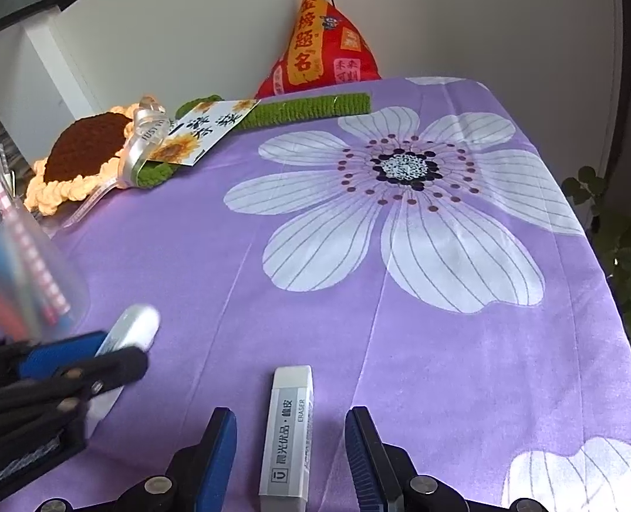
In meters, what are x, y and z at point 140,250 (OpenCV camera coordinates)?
(-0.131, -0.008, 0.251)

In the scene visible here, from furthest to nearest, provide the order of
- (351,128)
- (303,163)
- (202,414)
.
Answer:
(351,128)
(303,163)
(202,414)

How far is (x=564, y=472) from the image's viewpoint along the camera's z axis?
0.300 ft

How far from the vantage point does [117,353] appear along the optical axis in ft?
0.487

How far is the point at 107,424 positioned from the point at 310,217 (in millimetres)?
169

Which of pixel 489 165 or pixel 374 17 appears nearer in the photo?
pixel 489 165

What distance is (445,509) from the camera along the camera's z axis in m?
0.061

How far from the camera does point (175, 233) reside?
255 mm

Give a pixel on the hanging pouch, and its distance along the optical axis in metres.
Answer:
[319,49], 0.432 metres

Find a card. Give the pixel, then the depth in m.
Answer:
(202, 137), 0.317 m

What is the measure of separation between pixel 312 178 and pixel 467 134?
0.440 feet

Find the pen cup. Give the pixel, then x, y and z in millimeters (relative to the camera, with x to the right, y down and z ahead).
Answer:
(20, 275), at (-179, 2, 168)

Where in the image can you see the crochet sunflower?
(84, 158)

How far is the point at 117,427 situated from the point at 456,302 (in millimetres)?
177

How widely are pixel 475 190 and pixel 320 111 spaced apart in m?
0.179

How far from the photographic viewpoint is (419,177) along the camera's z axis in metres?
0.236

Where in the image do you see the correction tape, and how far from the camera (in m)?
(131,331), 0.166 m

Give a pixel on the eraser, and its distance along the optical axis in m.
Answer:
(287,445), 0.116 m

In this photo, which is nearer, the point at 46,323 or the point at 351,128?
the point at 46,323

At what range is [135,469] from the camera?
0.418 ft

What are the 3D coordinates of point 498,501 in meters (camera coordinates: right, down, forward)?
(0.066, 0.081, 0.092)

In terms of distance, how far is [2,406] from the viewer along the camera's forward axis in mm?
82

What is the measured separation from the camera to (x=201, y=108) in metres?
0.364
